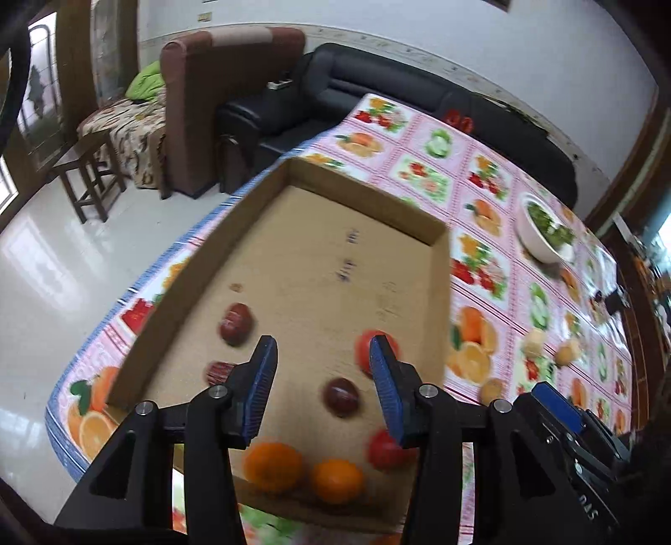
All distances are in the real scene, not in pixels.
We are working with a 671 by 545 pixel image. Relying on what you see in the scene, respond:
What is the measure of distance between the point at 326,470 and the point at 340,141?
0.434 m

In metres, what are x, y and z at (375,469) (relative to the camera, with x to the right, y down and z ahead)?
(0.039, 0.144, 0.149)

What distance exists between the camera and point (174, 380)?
0.521ft

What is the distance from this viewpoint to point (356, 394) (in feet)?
0.530

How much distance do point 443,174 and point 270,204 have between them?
318mm

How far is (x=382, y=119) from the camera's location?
42.8cm

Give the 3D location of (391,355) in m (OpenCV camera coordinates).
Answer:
(0.029, 0.034, 0.103)

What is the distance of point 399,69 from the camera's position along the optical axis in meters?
1.054

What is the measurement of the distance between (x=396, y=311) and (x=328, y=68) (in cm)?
152.3

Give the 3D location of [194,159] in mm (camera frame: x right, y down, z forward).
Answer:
(-671, -605, 1137)

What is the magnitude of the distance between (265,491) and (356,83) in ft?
5.295

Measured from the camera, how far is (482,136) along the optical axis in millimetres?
1029

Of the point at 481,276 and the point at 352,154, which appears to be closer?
the point at 481,276

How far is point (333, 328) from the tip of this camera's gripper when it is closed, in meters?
0.081

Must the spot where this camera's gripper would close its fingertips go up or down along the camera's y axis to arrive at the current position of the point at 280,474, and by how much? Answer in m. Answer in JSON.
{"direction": "down", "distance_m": 0.083}

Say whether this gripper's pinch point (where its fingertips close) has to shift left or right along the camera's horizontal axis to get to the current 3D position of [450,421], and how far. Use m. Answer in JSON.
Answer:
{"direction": "right", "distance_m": 0.038}

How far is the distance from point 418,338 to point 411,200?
0.678ft

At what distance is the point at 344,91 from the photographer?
1.186 m

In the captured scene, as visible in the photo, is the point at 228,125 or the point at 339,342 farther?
the point at 228,125

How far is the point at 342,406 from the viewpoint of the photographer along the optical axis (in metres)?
0.157

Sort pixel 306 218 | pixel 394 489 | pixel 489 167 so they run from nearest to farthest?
pixel 394 489
pixel 306 218
pixel 489 167

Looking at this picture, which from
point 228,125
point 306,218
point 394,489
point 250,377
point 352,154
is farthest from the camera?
point 228,125

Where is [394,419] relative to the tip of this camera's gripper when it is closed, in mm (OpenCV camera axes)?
(24, 14, -55)

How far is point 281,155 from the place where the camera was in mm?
1050

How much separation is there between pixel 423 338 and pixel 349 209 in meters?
0.168

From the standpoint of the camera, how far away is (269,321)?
202 mm

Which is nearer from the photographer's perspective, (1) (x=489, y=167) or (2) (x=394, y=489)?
(2) (x=394, y=489)
